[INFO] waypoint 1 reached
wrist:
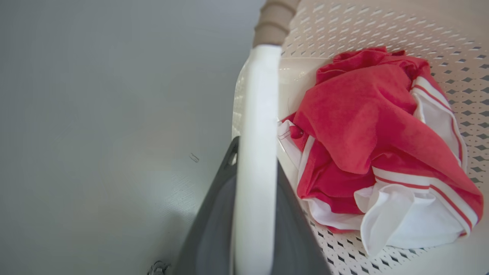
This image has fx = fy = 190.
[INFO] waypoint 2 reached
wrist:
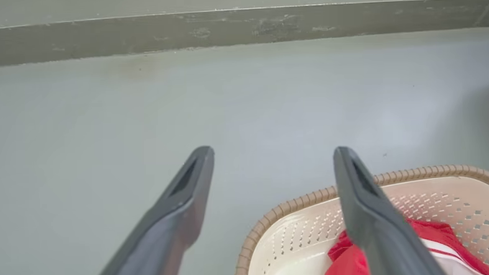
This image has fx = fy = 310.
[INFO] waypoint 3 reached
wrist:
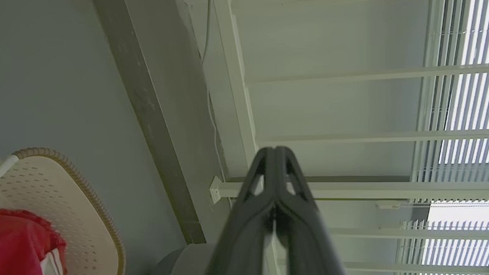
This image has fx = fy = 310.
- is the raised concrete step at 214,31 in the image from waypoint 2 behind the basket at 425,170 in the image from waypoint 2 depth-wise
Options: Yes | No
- Yes
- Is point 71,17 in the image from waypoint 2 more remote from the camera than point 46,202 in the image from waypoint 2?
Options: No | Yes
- Yes
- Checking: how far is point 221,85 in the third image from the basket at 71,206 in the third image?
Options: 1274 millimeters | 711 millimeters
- 711 millimeters
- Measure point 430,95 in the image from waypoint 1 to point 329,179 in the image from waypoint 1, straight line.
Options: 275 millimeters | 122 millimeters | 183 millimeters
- 122 millimeters
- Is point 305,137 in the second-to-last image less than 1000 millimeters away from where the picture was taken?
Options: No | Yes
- Yes
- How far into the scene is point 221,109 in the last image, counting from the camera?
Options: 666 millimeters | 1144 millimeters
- 1144 millimeters
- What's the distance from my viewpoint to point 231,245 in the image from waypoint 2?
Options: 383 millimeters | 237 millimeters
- 383 millimeters
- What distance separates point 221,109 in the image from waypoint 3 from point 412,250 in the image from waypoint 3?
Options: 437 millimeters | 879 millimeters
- 879 millimeters
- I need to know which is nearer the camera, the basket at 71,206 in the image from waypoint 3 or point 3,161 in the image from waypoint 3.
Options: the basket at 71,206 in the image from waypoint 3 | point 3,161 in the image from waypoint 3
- point 3,161 in the image from waypoint 3
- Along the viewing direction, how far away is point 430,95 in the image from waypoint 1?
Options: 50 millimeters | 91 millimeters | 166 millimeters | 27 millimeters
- 166 millimeters
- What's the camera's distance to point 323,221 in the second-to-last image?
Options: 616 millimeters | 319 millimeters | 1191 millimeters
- 319 millimeters
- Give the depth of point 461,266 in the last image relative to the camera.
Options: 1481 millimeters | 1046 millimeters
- 1046 millimeters
